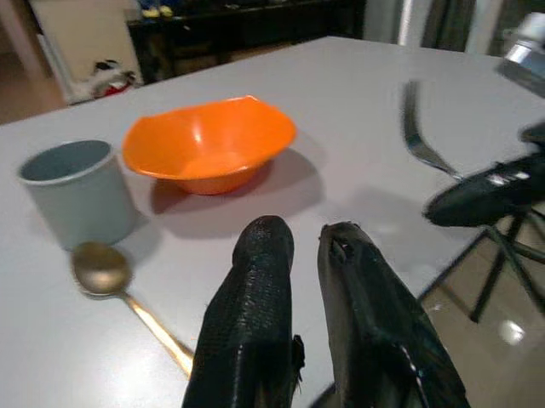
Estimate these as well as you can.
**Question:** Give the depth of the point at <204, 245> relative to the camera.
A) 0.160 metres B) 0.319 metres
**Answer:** B)

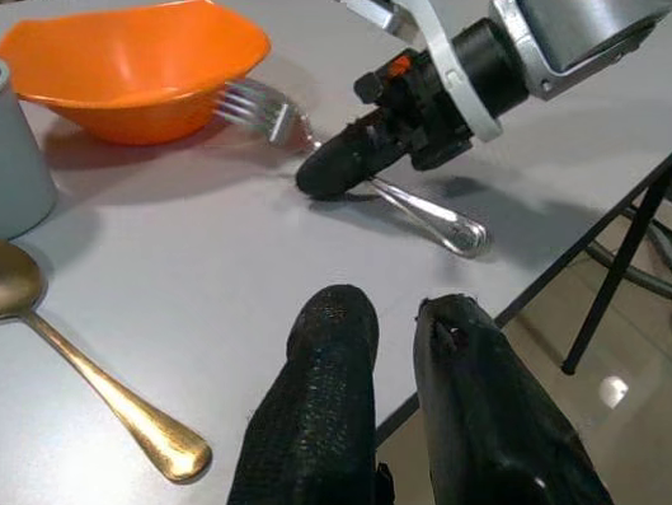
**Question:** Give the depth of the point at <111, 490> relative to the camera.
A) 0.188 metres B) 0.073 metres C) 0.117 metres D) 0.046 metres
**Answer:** A)

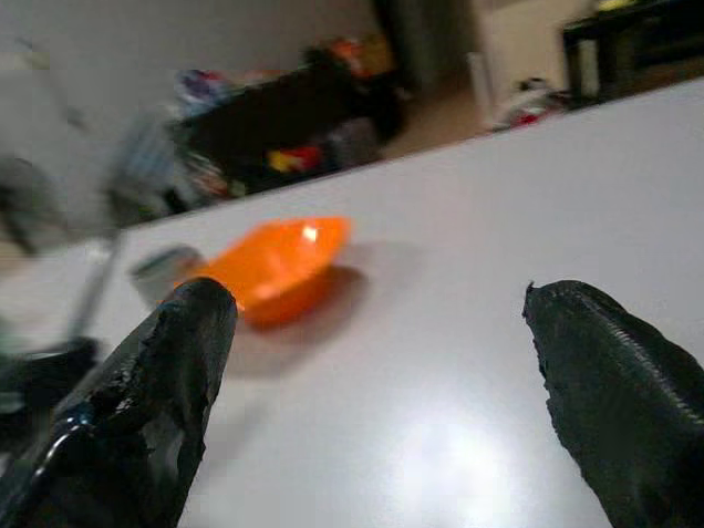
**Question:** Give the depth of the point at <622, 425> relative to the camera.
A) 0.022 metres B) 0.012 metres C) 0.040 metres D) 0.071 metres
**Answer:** D)

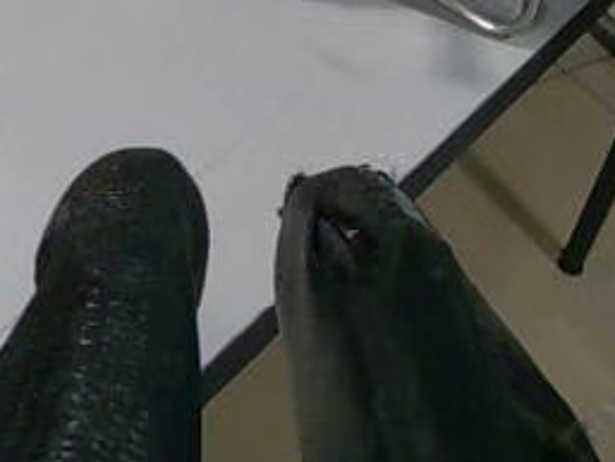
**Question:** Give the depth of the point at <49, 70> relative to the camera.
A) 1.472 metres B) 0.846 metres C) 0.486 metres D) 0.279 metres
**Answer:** D)

